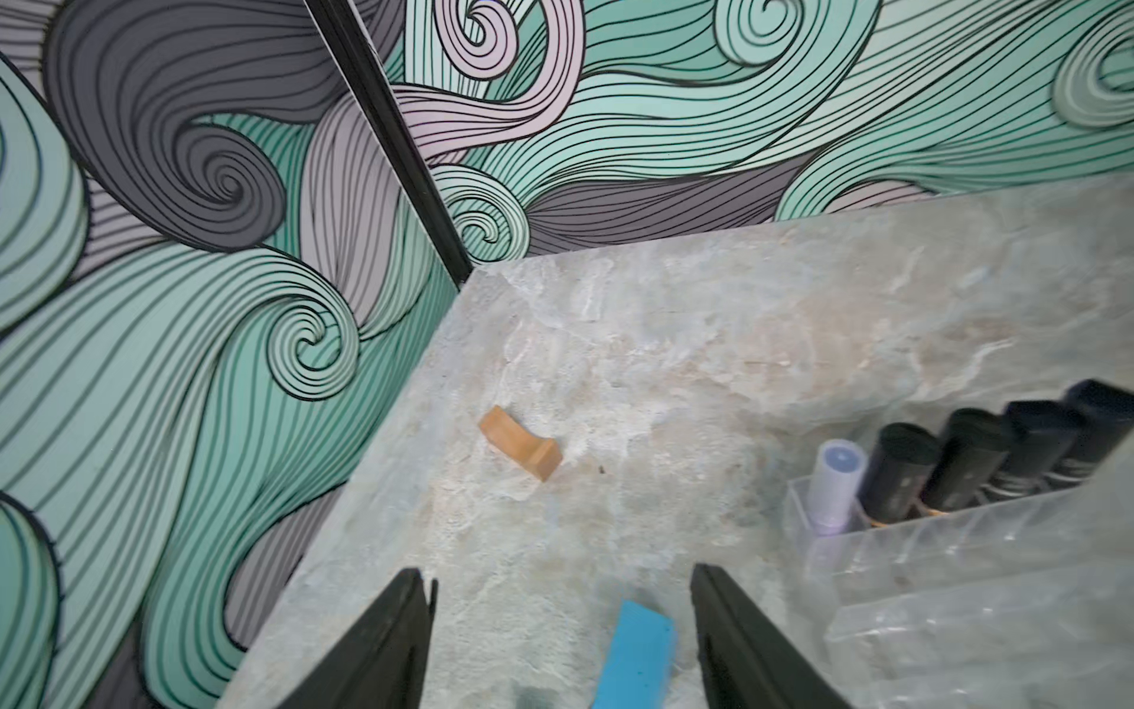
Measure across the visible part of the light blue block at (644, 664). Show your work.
Real size ≈ 3.1 cm
Opposite edges: (608, 654), (669, 672)
Size in the image = sqrt((669 - 608)^2 + (672 - 654)^2) = 64 px
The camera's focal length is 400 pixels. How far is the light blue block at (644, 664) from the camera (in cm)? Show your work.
Depth = focal length * real size / size in the image = 400 * 3.1 / 64 = 19.4 cm
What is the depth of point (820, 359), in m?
0.322
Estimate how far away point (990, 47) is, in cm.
35.9
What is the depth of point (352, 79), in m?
0.444
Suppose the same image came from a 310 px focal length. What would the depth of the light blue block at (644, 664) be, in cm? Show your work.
Depth = focal length * real size / size in the image = 310 * 3.1 / 64 = 15.0 cm
